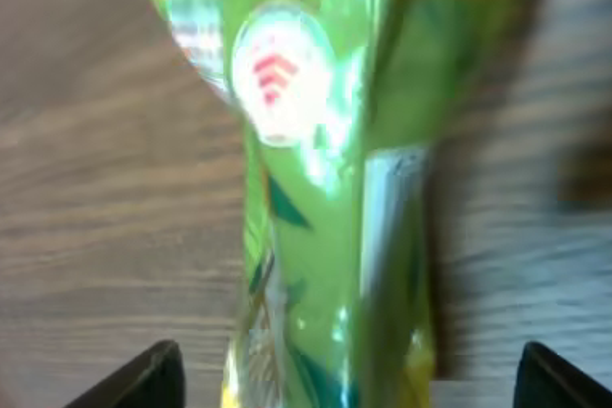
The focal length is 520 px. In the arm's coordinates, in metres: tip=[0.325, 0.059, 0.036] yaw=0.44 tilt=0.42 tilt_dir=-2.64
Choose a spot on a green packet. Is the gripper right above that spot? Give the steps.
Green packet: pixel (318, 214)
Spot straight below the gripper: (361, 344)
Gap right in the image: about -0.009 m
Gap up in the image: about 0.026 m
Image right, in the arm's axes = (cos(yaw), sin(yaw)) = (cos(0.44), sin(0.44)) = (0.905, 0.426)
Image up, in the arm's axes = (-sin(yaw), cos(yaw)) = (-0.426, 0.905)
Move = gap right * image right + gap up * image up = -0.009 * (0.905, 0.426) + 0.026 * (-0.426, 0.905) = (-0.019, 0.020) m
New position = tip + move = (0.325, 0.059) + (-0.019, 0.020) = (0.306, 0.079) m
Length of the move = sqrt((-0.019)^2 + 0.020^2) = 0.028 m
Lined up (within 0.02 m)? 0.028 >= 0.02, so no
